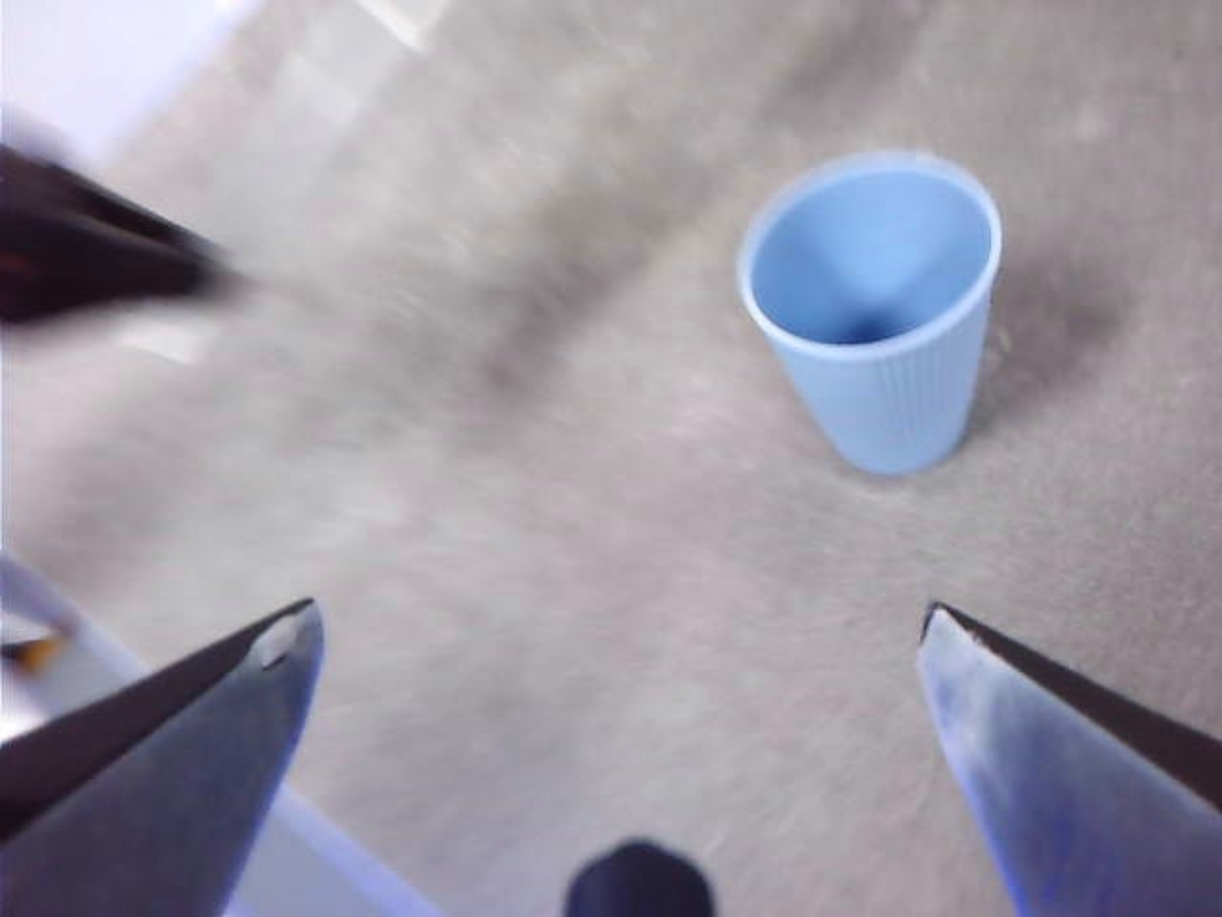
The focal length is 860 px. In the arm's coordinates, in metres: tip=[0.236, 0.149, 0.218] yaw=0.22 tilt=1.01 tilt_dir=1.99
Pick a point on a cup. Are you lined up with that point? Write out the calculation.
Cup: pixel (877, 316)
Spot straight below the gripper: (806, 861)
Error right in the image ≈ 0.058 m
Error up in the image ≈ 0.191 m
Image right, in the arm's axes = (cos(yaw), sin(yaw)) = (cos(0.22), sin(0.22)) = (0.976, 0.218)
Image up, in the arm's axes = (-sin(yaw), cos(yaw)) = (-0.218, 0.976)
Move = error right * image right + error up * image up = 0.058 * (0.976, 0.218) + 0.191 * (-0.218, 0.976) = (0.015, 0.199) m
Target = tip + move = (0.236, 0.149) + (0.015, 0.199) = (0.251, 0.348) m
Distance to move = sqrt(0.015^2 + 0.199^2) = 0.200 m
Lined up (within 0.02 m)? 0.200 >= 0.02, so no
